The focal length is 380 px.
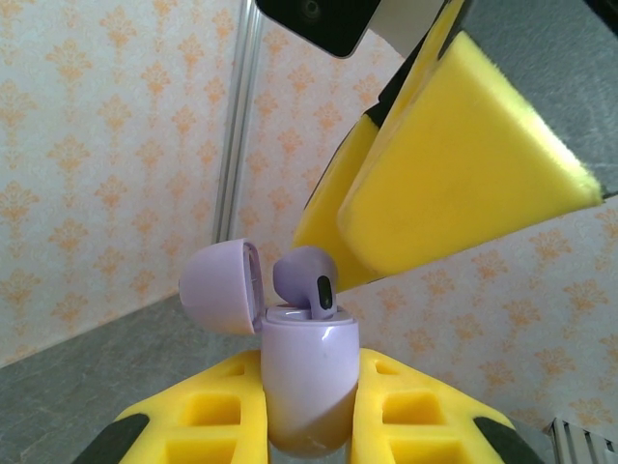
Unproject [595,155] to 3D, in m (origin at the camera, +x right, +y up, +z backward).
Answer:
(0.044, 0.012, -0.057)

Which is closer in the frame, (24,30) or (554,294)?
(24,30)

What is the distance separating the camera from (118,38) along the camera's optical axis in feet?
1.80

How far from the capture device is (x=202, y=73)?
0.71 metres

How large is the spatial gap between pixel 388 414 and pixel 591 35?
0.242ft

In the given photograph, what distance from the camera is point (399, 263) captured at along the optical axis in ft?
0.22

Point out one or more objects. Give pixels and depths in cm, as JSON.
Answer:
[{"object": "lilac earbud", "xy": [307, 275], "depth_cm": 7.9}, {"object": "open lilac case", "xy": [311, 372], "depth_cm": 6.7}]

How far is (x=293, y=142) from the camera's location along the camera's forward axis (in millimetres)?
772

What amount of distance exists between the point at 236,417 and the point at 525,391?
0.74 metres

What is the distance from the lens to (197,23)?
0.66 metres

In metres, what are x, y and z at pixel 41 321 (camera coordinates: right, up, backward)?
(-0.401, -0.135, -0.573)

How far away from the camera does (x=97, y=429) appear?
0.45 m

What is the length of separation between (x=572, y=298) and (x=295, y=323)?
0.68 metres

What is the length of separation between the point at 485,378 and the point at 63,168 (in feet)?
2.52

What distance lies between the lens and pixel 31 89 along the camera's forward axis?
0.47 metres

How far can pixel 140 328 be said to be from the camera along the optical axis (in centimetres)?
65.4

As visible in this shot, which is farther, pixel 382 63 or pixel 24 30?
pixel 382 63

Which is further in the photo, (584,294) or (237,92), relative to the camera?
(237,92)
